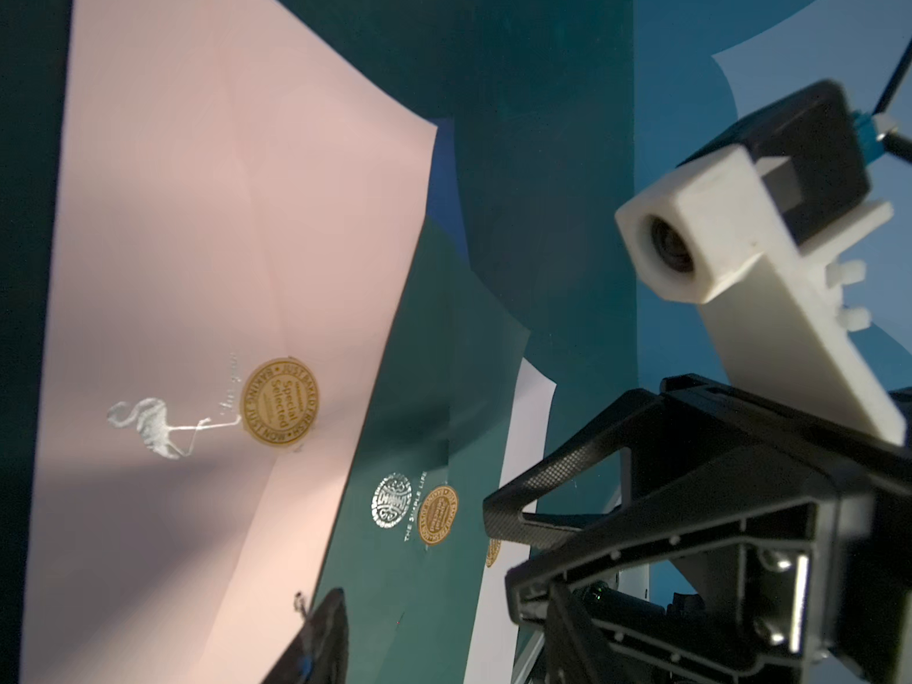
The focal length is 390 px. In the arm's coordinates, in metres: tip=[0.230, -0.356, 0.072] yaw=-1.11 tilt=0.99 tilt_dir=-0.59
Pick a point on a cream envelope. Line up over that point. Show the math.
Cream envelope: pixel (243, 167)
Spot straight below the gripper: (303, 528)
Gap right in the image ≈ -0.019 m
Gap up in the image ≈ 0.103 m
Image right, in the arm's axes = (cos(yaw), sin(yaw)) = (cos(-1.11), sin(-1.11)) = (0.445, -0.896)
Image up, in the arm's axes = (-sin(yaw), cos(yaw)) = (0.896, 0.445)
Move = gap right * image right + gap up * image up = -0.019 * (0.445, -0.896) + 0.103 * (0.896, 0.445) = (0.084, 0.063) m
Goal = tip + move = (0.230, -0.356) + (0.084, 0.063) = (0.314, -0.293) m
Length of the move = sqrt(0.084^2 + 0.063^2) = 0.105 m
Lined up to begin with (within 0.02 m)? 0.105 >= 0.02, so no
